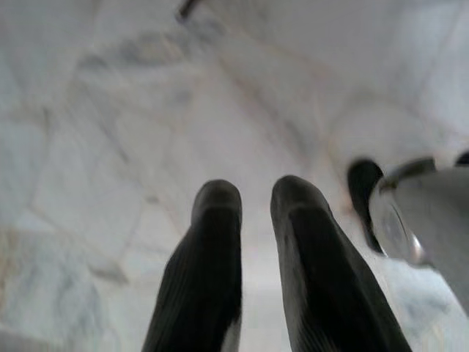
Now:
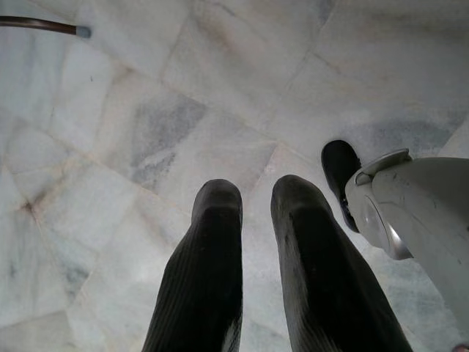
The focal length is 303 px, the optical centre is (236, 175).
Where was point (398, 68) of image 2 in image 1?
out of view
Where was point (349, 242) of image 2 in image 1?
on the gripper
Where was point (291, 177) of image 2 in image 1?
on the gripper
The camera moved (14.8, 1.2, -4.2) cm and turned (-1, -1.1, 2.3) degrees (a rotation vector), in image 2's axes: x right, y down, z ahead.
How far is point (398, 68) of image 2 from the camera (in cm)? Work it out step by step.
Match in image 1: out of view, so can't triangulate
Estimated depth ≈ 59.1 cm
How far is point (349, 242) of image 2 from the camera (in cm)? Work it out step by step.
Match in image 1: it moves with the camera, so can't triangulate
Estimated depth ≈ 7.7 cm
